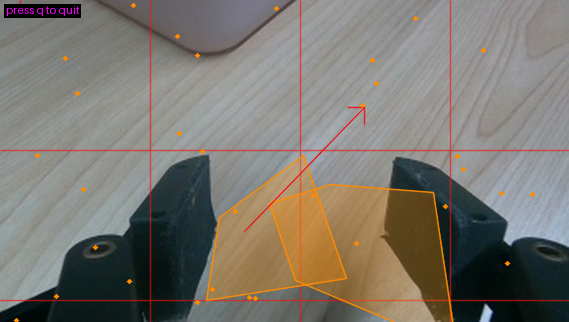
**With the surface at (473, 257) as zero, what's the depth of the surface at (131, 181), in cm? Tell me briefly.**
The gap is 6.6 centimeters.

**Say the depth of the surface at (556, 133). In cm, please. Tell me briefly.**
15.3 centimeters or so.

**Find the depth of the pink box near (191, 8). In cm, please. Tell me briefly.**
Maybe 15.4 centimeters.

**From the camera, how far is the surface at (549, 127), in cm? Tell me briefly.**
Around 15.5 centimeters.

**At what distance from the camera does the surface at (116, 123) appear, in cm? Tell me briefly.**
About 15.6 centimeters.

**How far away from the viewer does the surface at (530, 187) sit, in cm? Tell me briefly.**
It's roughly 13.9 centimeters from the lens.

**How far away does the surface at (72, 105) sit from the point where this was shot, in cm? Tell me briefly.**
The depth is 16.2 centimeters.

